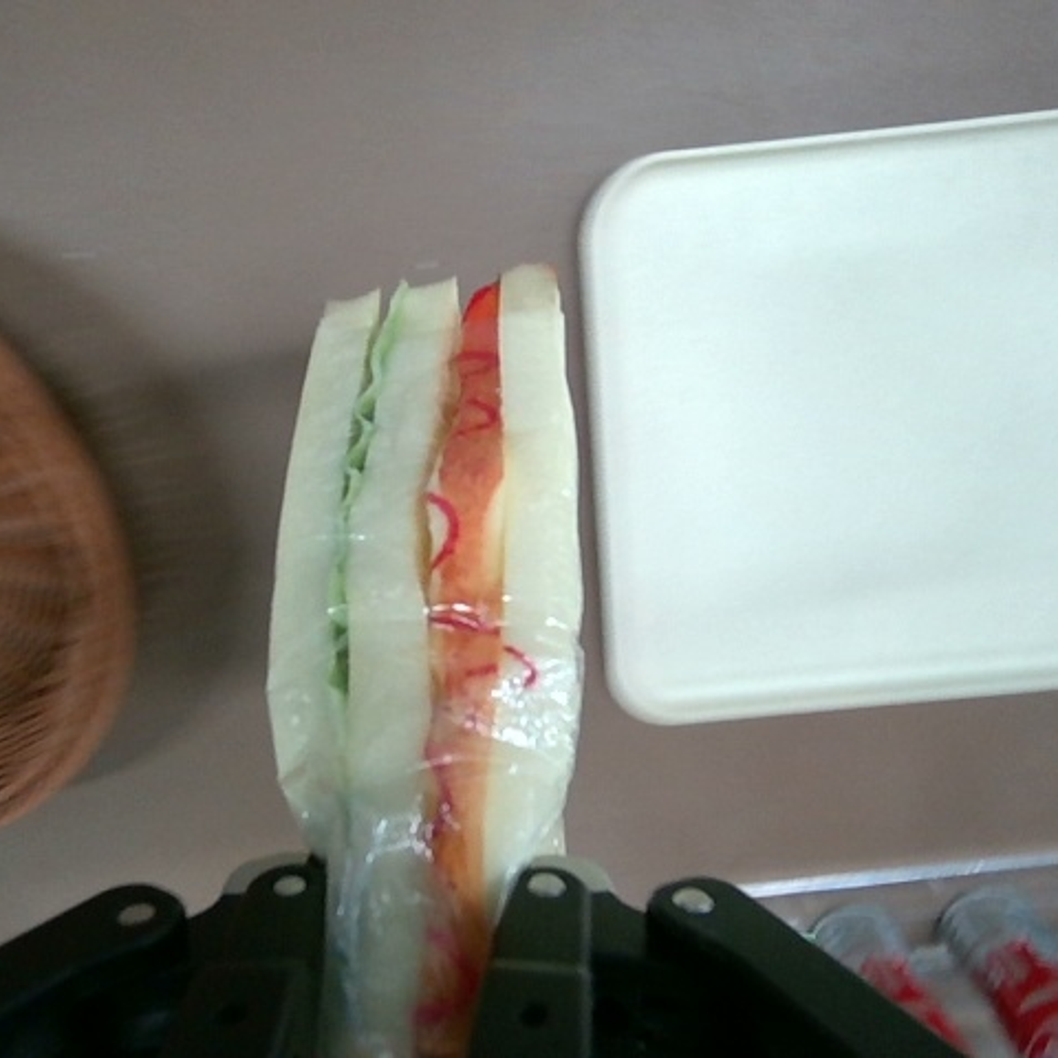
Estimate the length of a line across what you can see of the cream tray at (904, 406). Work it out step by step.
Actual span ≈ 27.2 cm
Edge pixels: (875, 130), (928, 698)
Span in the image = √((928 - 875)² + (698 - 130)²) = 570 px
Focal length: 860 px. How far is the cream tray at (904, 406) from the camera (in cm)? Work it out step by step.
Depth = focal length × actual span / span in the image = 860 × 27.2 / 570 = 41.0 cm
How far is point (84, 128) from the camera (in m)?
0.342
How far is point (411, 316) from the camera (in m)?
0.173
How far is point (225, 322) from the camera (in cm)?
37.1
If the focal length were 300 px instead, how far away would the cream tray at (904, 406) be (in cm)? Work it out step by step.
Depth = focal length × actual span / span in the image = 300 × 27.2 / 570 = 14.3 cm
